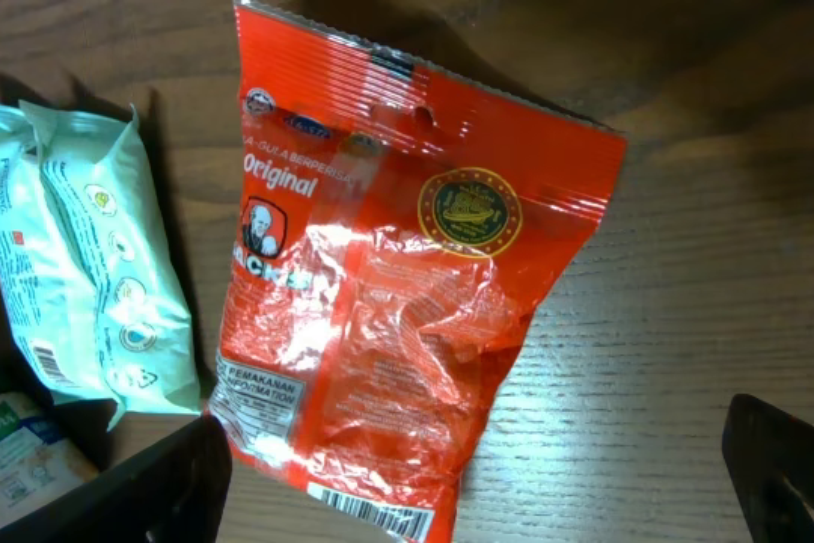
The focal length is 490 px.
(1) From the camera's point of view, which way should the gripper move to reach the packet at (98, 315), left or right?
Solution: left
(2) If the gripper visits the packet at (98, 315) and then comes home, is the homeward part of the trip rightward as seen from the wrist camera?
Solution: yes
